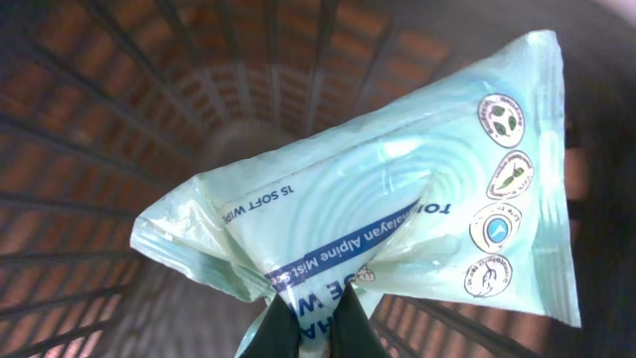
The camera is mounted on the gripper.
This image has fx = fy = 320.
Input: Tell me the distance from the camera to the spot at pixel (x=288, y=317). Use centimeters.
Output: about 7.3 centimeters
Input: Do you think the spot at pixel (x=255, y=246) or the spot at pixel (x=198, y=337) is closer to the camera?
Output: the spot at pixel (x=255, y=246)
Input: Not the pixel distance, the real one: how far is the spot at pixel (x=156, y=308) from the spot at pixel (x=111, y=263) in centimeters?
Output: about 7.4 centimeters
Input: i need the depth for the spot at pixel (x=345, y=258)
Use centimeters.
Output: about 9.3 centimeters
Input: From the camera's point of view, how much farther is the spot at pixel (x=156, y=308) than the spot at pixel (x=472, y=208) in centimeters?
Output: about 20.9 centimeters
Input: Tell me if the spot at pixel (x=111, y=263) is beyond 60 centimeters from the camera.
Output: no
